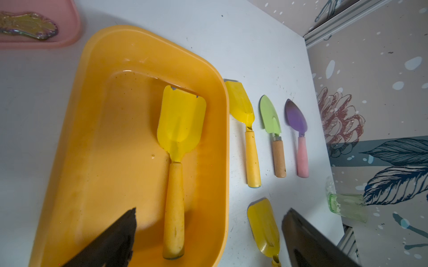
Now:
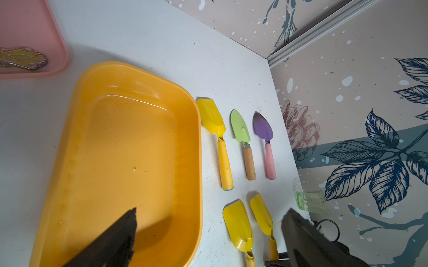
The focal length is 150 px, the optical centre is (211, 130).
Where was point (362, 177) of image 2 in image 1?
[418, 184]
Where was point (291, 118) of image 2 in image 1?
[327, 108]
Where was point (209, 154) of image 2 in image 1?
[234, 145]
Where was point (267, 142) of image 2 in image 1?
[301, 135]
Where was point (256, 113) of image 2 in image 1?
[288, 100]
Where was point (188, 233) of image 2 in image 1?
[211, 236]
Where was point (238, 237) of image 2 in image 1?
[262, 239]
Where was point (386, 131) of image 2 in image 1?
out of view
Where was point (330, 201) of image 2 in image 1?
[369, 207]
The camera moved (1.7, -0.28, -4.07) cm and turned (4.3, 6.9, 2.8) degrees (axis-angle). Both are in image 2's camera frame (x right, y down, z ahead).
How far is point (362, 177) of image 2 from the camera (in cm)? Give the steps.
In image 1: (418, 184)
Lens distortion: small
With the camera's turn undone = (418, 184) rotated by (-4.3, -6.9, -2.8) degrees = (379, 180)
Shift in x = 379 - 362 = 17 px
Pixels from centre = 379 - 211 = 168 px
Depth = (focal length * move right - pixels from centre * move ahead) / shift = (150 * 1.7 - 168 * (-4.07)) / 17 = (255 - (-683.76)) / 17 = 938.76 / 17 = 55.2 cm
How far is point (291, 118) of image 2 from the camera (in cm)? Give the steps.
In image 1: (327, 108)
Lens distortion: small
With the camera's turn undone = (327, 108) rotated by (-4.3, -6.9, -2.8) degrees = (299, 116)
Shift in x = 299 - 291 = 8 px, too small to triangulate
Estimated depth ~ 72.2 cm
